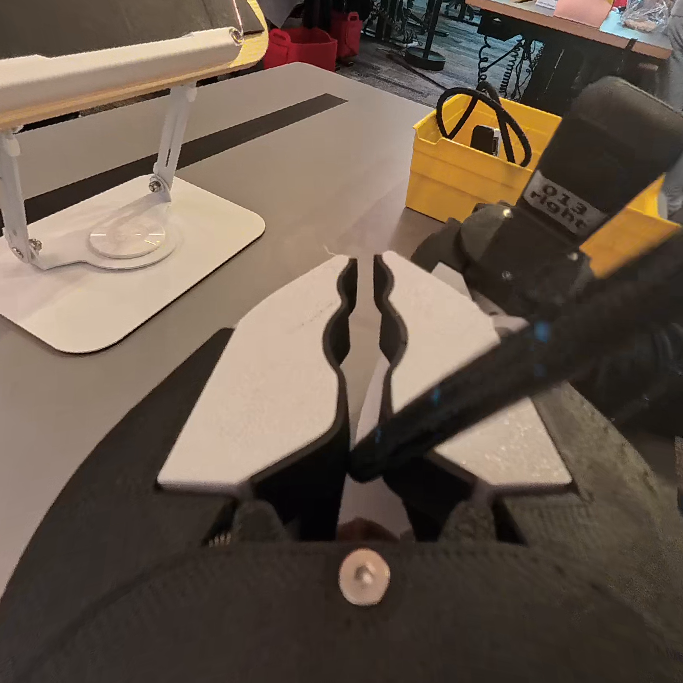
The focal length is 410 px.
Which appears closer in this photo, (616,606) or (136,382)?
(616,606)

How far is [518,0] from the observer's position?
1.506 m

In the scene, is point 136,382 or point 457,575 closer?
point 457,575

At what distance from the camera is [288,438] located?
7.3 centimetres

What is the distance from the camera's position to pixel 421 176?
454mm

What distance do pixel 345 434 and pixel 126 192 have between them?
46.4cm

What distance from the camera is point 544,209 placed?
0.677 feet

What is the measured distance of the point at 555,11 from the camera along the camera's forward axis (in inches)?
52.47

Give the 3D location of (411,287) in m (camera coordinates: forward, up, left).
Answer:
(0.106, 0.015, -0.019)

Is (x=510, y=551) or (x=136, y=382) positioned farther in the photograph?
(x=136, y=382)

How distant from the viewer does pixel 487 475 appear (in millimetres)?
66

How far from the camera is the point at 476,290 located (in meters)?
0.216

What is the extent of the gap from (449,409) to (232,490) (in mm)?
35

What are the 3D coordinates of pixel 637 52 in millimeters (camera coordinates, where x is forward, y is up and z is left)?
(1292, 1036, -1064)

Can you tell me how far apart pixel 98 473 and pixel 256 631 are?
1.46 inches

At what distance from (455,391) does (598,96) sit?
0.492 ft

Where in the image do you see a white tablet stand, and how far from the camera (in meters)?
(104, 268), 0.362 meters

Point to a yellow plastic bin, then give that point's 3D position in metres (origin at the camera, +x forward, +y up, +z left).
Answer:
[460,167], at (0.420, 0.190, -0.130)

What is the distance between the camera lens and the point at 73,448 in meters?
0.274
